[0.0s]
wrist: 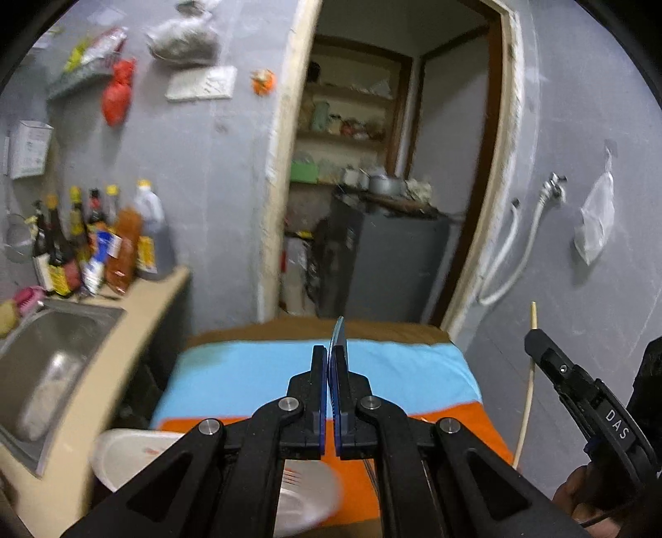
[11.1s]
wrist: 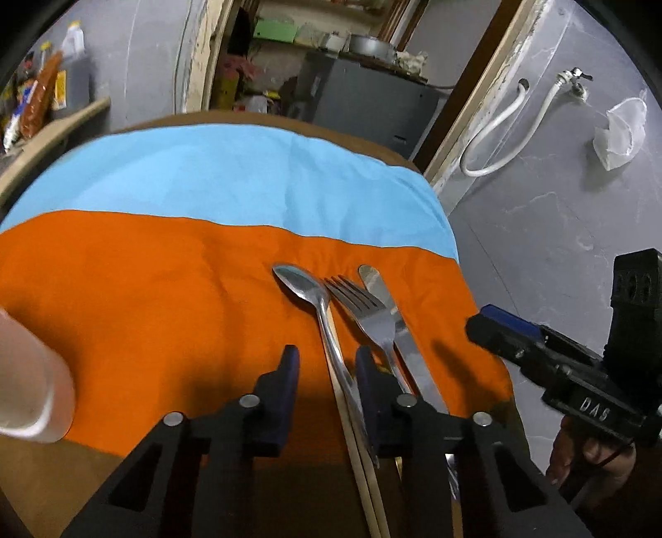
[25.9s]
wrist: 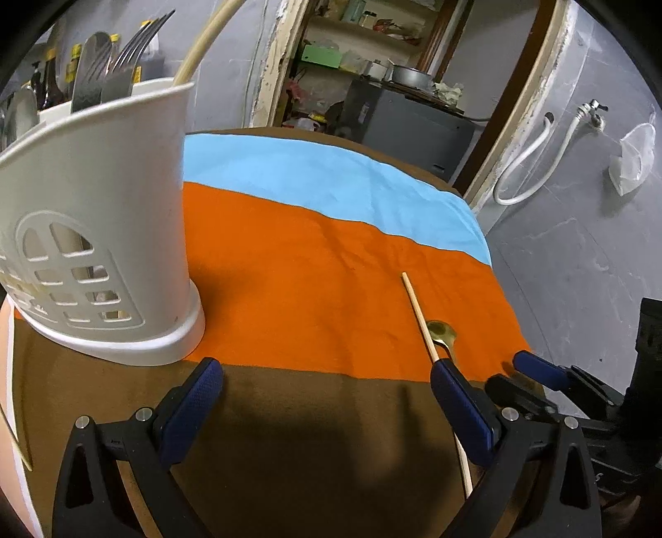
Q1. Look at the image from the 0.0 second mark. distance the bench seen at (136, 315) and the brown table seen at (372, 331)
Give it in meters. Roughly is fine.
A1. 0.50 m

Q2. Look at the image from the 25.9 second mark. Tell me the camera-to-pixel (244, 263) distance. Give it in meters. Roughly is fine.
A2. 0.17 m

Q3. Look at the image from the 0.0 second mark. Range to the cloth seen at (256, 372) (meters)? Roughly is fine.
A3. 0.36 m

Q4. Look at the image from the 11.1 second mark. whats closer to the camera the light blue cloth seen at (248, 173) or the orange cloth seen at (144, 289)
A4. the orange cloth

